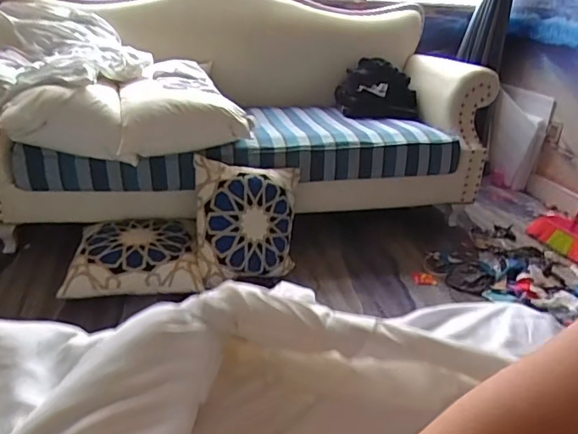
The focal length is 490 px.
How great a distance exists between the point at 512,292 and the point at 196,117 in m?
1.144

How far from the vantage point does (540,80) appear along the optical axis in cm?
235.7

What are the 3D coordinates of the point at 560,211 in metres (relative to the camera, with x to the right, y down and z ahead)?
(1.184, -0.024, 2.155)

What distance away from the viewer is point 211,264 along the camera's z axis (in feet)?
4.950

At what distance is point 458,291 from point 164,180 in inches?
39.94

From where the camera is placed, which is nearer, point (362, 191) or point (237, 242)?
point (237, 242)

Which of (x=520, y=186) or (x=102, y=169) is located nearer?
(x=102, y=169)

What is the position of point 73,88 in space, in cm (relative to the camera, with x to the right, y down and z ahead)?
(-66.5, -39.6, 152.5)

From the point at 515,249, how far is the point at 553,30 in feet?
3.979

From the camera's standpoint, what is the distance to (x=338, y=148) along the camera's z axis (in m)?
1.718

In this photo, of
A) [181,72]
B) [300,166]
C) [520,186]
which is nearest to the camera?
[300,166]

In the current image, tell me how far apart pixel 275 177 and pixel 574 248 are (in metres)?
1.127

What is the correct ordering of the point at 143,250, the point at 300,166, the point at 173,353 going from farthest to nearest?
the point at 300,166 → the point at 143,250 → the point at 173,353

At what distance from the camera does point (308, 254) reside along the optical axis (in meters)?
1.734

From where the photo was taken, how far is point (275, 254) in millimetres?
1582

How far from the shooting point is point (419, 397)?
491 millimetres

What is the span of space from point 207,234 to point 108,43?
36.83 inches

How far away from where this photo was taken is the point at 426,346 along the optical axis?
497mm

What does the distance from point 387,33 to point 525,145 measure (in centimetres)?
89.8

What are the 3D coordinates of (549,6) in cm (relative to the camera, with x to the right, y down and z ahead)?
(126.9, -102.5, 240.8)

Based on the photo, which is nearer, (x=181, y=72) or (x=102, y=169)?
(x=102, y=169)

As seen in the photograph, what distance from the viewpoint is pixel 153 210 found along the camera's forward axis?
1.676m

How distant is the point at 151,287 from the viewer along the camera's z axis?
145.6cm
